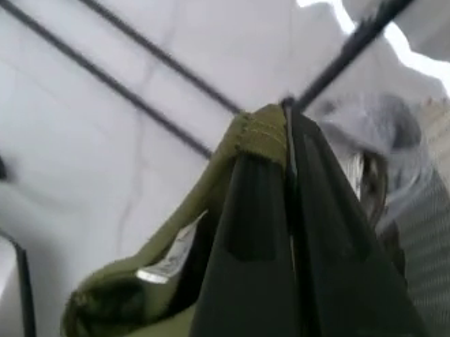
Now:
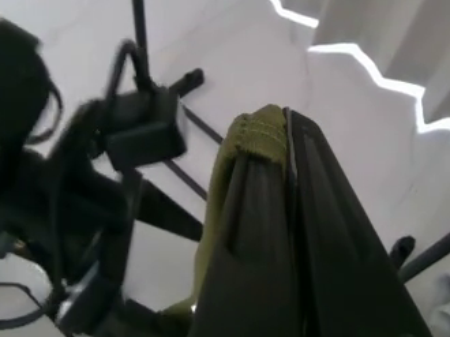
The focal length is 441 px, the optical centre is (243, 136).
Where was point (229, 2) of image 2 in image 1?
out of view
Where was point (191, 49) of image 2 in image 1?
out of view
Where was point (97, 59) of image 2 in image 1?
out of view
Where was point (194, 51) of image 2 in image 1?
out of view
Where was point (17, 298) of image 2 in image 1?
out of view
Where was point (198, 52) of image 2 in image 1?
out of view
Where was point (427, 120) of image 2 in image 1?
out of view
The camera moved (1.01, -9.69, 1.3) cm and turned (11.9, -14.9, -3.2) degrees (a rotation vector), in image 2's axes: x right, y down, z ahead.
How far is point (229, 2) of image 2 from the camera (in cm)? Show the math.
Match in image 1: out of view, so can't triangulate
Estimated depth ≈ 150.9 cm
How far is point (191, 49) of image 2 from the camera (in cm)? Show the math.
Match in image 1: out of view, so can't triangulate
Estimated depth ≈ 135.6 cm
